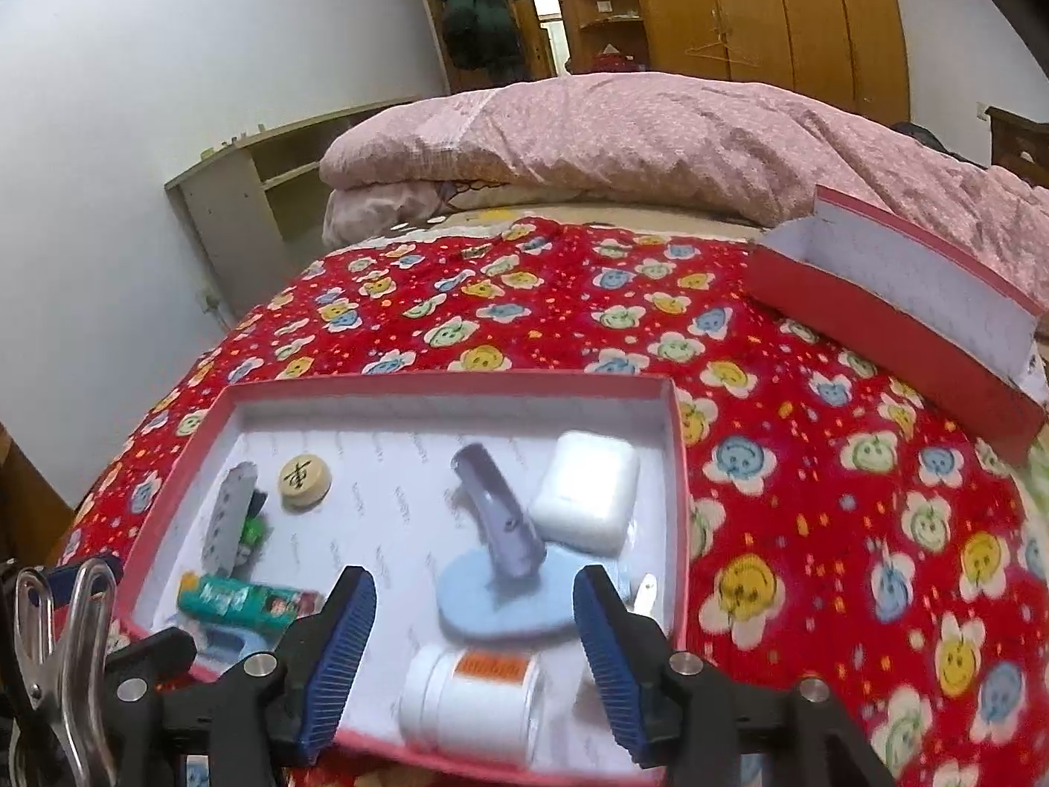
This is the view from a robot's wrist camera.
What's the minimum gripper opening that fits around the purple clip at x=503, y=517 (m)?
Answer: 0.020 m
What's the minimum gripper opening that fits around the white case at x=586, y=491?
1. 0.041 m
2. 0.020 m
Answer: 1
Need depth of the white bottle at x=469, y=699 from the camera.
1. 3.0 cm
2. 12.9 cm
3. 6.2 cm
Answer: 2
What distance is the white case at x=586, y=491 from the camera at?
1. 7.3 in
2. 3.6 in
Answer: 1
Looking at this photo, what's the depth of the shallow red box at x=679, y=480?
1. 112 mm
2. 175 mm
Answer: 2
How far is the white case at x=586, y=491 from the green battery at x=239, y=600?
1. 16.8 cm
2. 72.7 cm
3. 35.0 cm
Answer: 1
